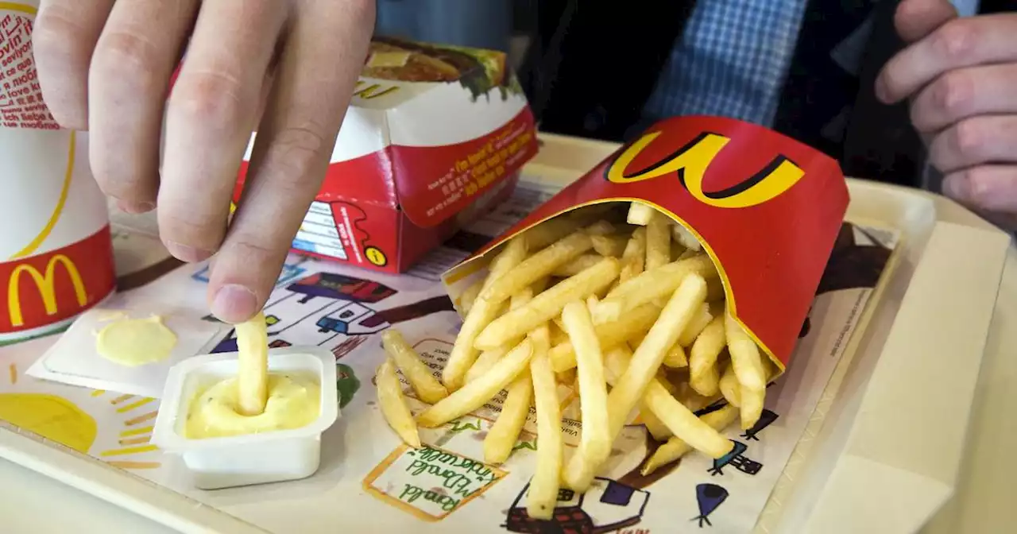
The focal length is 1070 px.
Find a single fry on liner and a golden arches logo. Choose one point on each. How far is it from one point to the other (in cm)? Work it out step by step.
Single fry on liner: pixel (544, 436), depth ≈ 33.1 cm
Golden arches logo: pixel (697, 170), depth ≈ 41.6 cm
Difference across the image ≈ 10.9 cm
Depth difference = 41.6 - 33.1 = 8.5 cm
Straight-line distance = √(difference across the image² + depth difference²) = √(10.9² + 8.5²) = 13.8 cm
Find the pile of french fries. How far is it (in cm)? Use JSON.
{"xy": [591, 343], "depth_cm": 33.8}
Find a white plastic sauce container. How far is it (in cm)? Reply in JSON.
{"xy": [251, 446], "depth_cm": 32.5}
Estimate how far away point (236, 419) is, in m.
0.332
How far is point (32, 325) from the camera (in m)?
0.409
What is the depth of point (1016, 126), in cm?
49.0
